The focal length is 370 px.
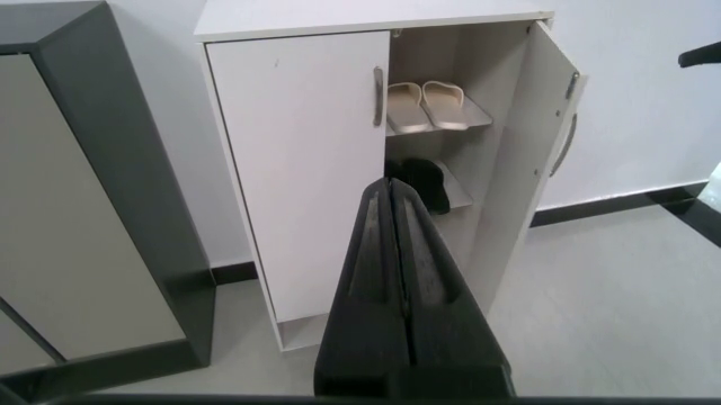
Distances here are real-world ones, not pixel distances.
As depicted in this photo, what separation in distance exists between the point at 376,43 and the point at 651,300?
1.091 metres

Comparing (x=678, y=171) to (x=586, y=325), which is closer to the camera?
(x=586, y=325)

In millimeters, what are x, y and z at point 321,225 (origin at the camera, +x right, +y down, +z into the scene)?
(-67, 33, 671)

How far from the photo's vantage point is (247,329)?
963 mm

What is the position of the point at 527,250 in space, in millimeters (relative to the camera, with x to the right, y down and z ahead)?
(516, 132, 1141)

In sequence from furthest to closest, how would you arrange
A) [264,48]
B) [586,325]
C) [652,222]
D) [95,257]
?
[652,222] > [586,325] > [95,257] > [264,48]

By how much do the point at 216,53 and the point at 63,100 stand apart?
0.194m

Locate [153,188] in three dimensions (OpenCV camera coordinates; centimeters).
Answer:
(-38.9, -3.6, 70.6)

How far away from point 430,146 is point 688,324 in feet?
2.805

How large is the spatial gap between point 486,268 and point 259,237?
495mm

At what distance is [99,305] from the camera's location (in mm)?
669

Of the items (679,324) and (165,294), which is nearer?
(165,294)

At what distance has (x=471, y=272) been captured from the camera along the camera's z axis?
888 millimetres

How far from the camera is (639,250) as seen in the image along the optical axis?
3.840 ft

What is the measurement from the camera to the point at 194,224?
36.57 inches

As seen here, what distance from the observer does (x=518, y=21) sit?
1.847 feet

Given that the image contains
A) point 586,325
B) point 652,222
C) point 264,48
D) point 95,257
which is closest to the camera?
point 264,48

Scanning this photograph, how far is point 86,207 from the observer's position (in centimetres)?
53.8

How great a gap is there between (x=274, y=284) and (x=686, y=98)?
4.228ft

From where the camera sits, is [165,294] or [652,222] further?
[652,222]

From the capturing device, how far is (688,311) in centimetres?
103.2

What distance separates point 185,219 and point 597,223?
1251 millimetres

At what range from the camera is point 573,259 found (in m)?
1.133
